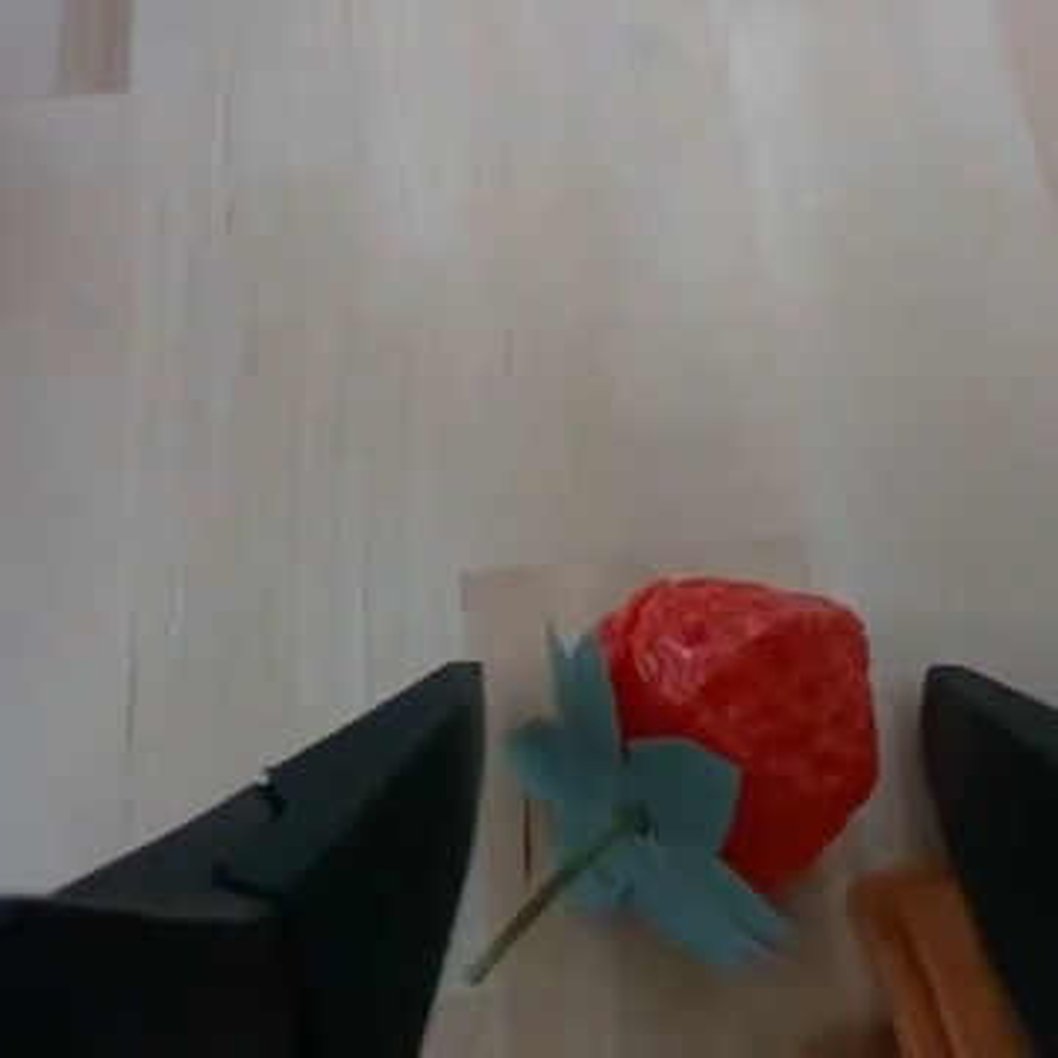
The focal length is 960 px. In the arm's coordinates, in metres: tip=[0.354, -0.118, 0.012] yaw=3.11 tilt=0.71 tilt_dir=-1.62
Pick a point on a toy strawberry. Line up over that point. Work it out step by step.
Toy strawberry: pixel (745, 721)
Going straight down, the gripper lands at: (707, 704)
Offset right in the picture: about 0.001 m
Offset up in the picture: about -0.005 m
Picture right, in the arm's axes = (cos(yaw), sin(yaw)) = (cos(3.11), sin(3.11)) = (-1.000, 0.032)
Picture up, in the arm's axes = (-sin(yaw), cos(yaw)) = (-0.032, -1.000)
Move = offset right * picture right + offset up * picture up = 0.001 * (-1.000, 0.032) + (-0.005) * (-0.032, -1.000) = (-0.001, 0.005) m
New position = tip + move = (0.354, -0.118) + (-0.001, 0.005) = (0.353, -0.113) m
Distance to move = sqrt((-0.001)^2 + 0.005^2) = 0.005 m
Lined up to begin with (within 0.02 m)? 0.005 < 0.02, so yes
